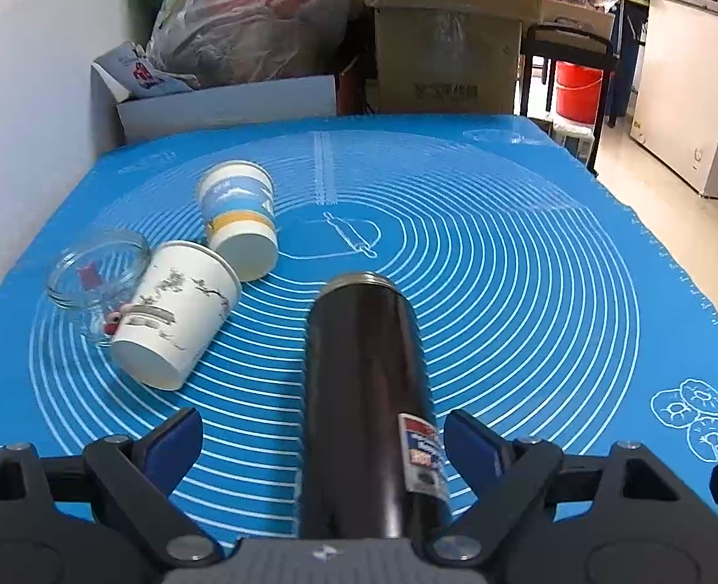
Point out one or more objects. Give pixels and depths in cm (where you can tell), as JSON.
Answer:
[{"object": "blue mat", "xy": [537, 288], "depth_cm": 34.5}, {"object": "clear glass", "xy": [100, 275]}, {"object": "dark metal flask cup", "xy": [367, 385], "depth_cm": 19.5}]

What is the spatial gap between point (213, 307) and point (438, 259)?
19.1 cm

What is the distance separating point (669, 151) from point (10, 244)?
2.325 meters

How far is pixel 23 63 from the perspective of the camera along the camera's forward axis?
40.2 centimetres

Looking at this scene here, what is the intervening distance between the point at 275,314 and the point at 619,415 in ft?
0.821

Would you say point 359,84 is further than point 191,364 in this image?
Yes

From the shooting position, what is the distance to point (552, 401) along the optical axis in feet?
0.855

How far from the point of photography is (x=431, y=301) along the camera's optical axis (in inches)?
13.25

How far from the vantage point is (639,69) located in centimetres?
189.2

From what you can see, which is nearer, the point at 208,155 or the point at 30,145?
the point at 30,145

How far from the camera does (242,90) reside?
632 mm

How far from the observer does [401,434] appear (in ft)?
0.568

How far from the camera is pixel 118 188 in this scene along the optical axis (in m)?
0.523

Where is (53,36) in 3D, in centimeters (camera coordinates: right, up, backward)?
(-42.2, 37.0, -45.9)

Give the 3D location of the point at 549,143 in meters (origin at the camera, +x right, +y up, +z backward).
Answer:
(0.280, 0.217, -0.597)

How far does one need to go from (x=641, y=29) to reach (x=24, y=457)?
266.7cm

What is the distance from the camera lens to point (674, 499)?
6.8 cm

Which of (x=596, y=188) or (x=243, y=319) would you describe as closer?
(x=243, y=319)
